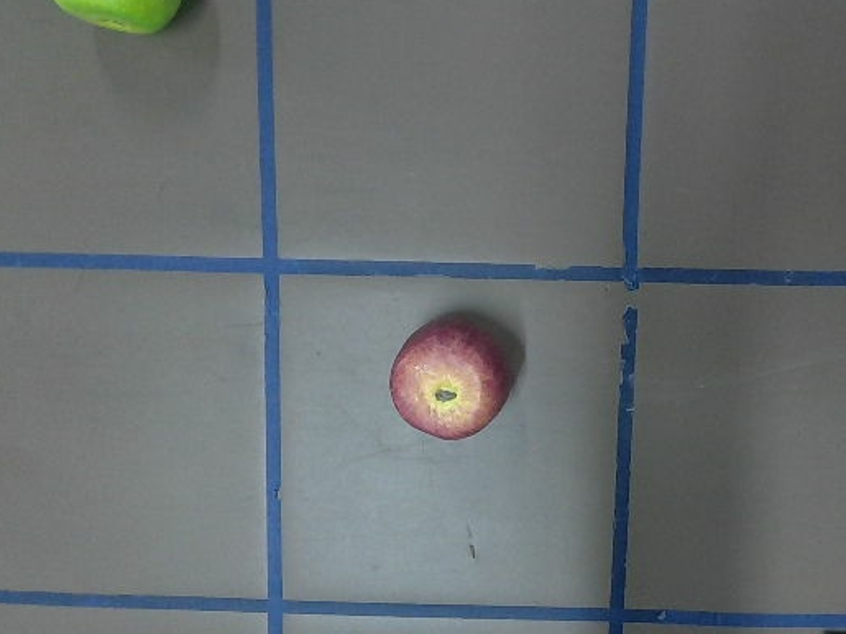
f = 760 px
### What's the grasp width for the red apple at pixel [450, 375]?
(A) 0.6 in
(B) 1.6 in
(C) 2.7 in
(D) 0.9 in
C

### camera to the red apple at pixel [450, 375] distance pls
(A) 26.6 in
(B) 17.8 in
B

